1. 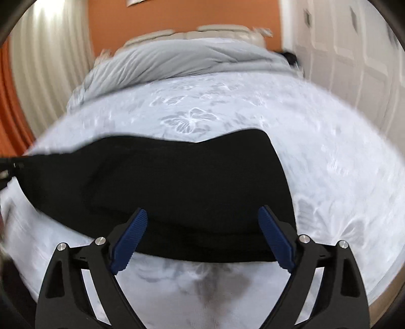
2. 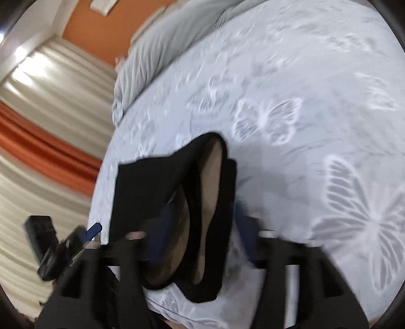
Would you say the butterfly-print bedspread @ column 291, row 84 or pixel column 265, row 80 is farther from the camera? Pixel column 265, row 80
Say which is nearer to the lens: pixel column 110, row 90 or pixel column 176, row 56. Pixel column 176, row 56
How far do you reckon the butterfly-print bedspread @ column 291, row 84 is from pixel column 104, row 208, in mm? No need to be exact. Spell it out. Seven hundred twenty-three millimetres
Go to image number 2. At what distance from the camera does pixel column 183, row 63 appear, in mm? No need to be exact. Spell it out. Six hundred forty-three millimetres
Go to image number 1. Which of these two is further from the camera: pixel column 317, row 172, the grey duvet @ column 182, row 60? The grey duvet @ column 182, row 60
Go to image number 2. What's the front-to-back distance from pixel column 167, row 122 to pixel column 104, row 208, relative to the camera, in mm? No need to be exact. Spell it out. One hundred twenty-four millimetres
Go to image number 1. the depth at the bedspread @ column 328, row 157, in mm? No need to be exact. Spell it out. Two hundred thirty-six millimetres
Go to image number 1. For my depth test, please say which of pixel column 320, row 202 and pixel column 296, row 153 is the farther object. Pixel column 296, row 153
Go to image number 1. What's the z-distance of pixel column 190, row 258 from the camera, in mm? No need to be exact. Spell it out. One hundred forty-six millimetres
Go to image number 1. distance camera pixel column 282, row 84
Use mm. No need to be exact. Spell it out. Six hundred six millimetres
